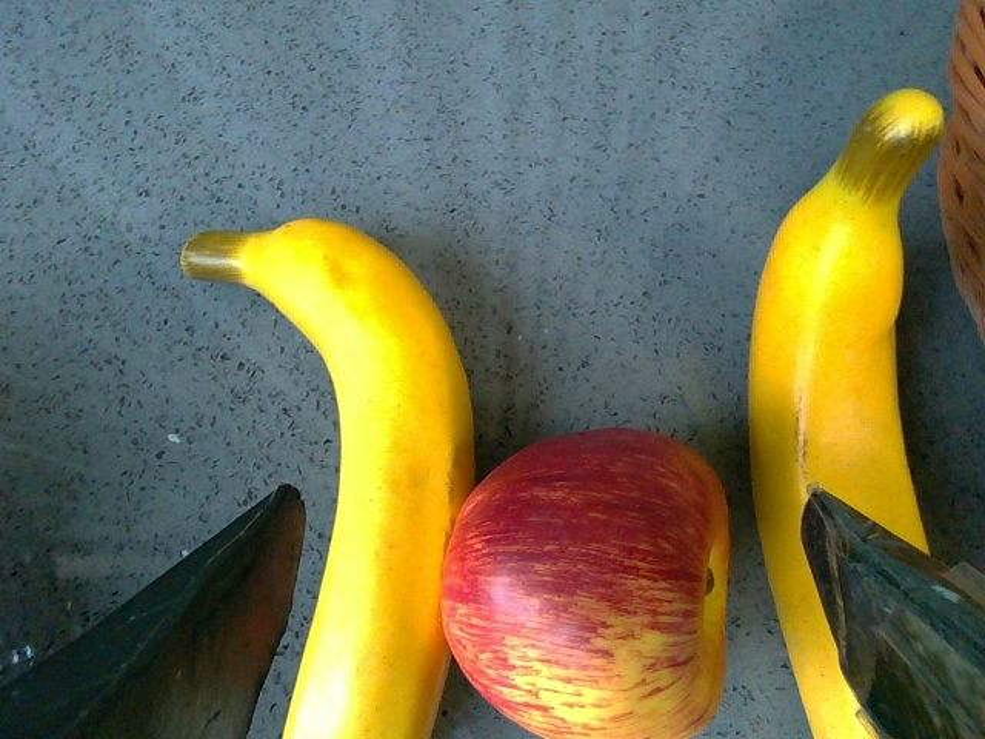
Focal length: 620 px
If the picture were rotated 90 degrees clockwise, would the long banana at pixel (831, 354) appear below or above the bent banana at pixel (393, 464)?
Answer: below
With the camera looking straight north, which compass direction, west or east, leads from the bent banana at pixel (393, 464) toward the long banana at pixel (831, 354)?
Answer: east
